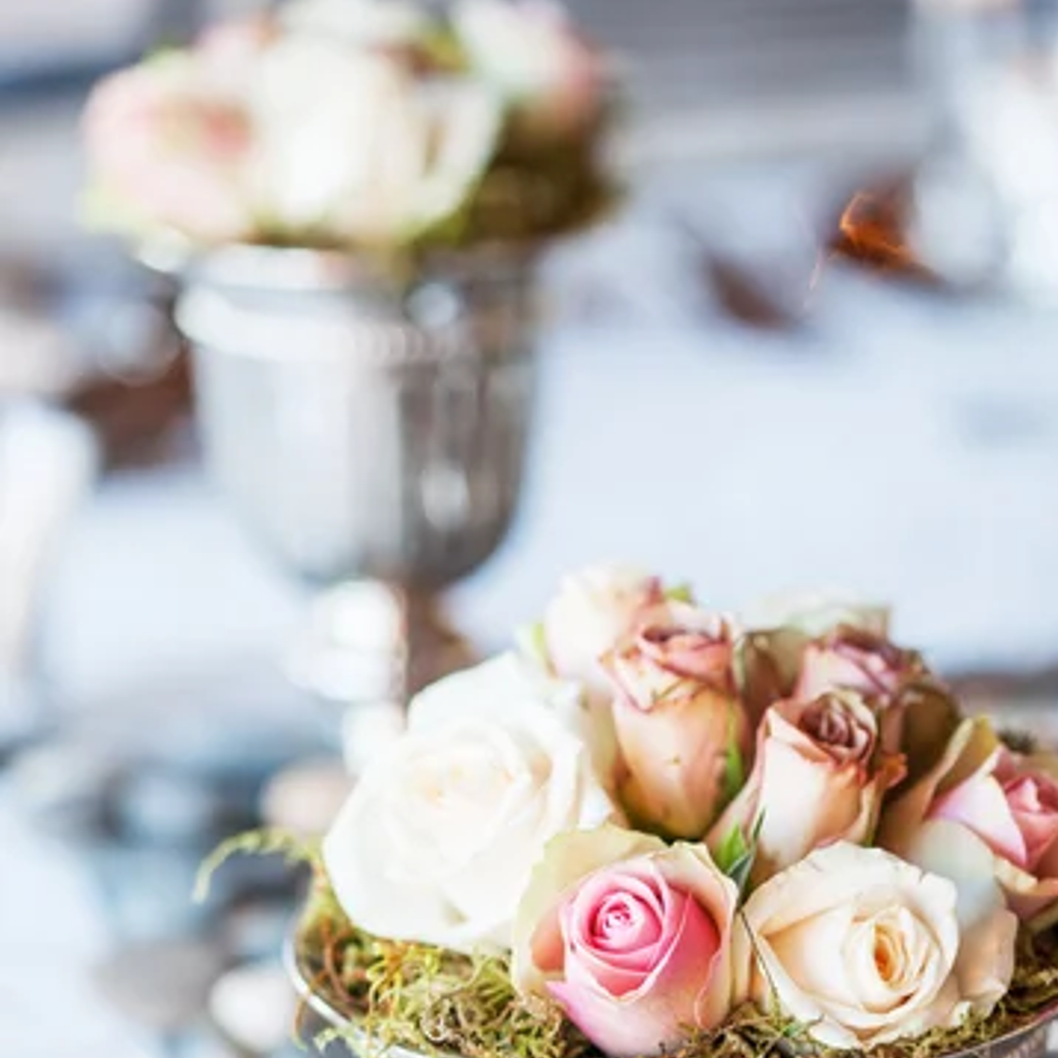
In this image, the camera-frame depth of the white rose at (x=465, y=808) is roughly 29.4 inches.
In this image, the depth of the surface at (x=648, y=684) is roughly 29.7 inches.
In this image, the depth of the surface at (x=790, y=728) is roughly 29.0 inches.
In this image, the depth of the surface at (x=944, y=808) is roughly 30.1 inches.
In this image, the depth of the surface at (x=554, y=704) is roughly 30.1 inches.
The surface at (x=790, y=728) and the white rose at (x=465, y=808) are 2.7 inches apart.
